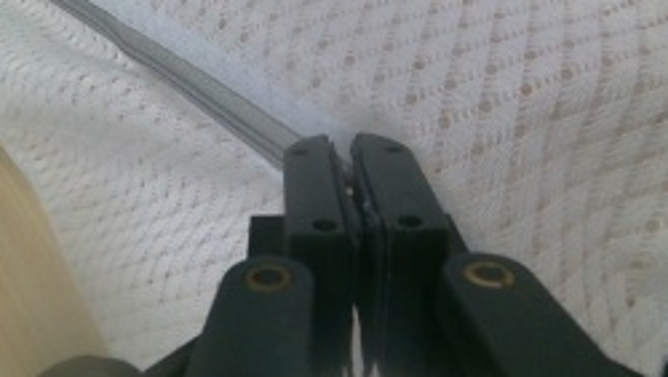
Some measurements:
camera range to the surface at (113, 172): 0.170 m
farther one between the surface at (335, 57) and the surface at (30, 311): The surface at (30, 311)
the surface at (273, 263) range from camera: 0.070 m
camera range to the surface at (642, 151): 0.110 m
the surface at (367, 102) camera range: 0.123 m
